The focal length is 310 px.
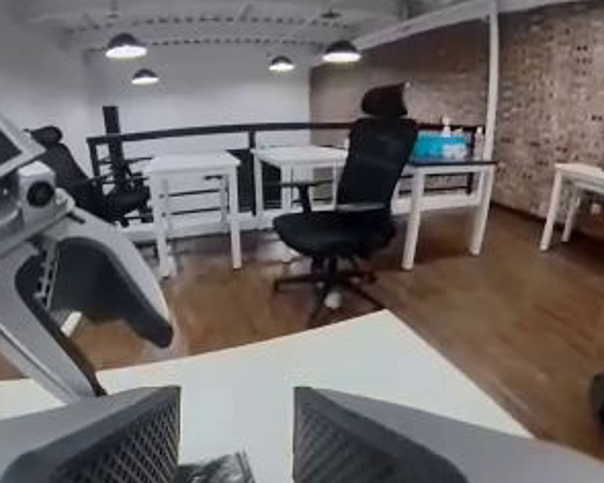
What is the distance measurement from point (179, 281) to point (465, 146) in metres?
2.384

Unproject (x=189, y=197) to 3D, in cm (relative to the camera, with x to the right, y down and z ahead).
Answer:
(-103.9, -41.1, 271.5)

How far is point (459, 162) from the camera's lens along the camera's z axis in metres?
2.050

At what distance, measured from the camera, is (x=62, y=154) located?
1772mm

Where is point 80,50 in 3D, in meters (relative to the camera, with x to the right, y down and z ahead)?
(-4.093, -3.735, 4.332)

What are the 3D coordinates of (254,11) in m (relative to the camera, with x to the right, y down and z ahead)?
(-0.642, -3.854, 4.379)

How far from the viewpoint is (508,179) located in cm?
348.4

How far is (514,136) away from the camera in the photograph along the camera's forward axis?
3.288 meters

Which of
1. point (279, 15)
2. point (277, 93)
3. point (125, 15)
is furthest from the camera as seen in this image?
point (277, 93)

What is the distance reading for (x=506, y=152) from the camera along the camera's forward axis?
3.436 m

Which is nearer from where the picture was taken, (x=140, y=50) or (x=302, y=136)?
(x=140, y=50)

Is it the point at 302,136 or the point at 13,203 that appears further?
the point at 302,136

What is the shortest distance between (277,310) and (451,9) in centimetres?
437.0

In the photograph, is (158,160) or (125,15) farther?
(125,15)

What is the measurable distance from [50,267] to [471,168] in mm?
2402

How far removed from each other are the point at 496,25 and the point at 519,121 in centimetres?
117.2

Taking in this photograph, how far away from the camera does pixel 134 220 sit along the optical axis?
100.87 inches

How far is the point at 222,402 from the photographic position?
278 millimetres

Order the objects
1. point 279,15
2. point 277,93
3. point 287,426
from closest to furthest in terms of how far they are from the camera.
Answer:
1. point 287,426
2. point 279,15
3. point 277,93

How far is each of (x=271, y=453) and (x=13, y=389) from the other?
28.3cm

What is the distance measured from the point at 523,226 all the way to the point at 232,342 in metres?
3.257

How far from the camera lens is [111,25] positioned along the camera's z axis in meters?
3.989

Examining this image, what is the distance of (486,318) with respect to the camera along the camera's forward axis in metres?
1.704
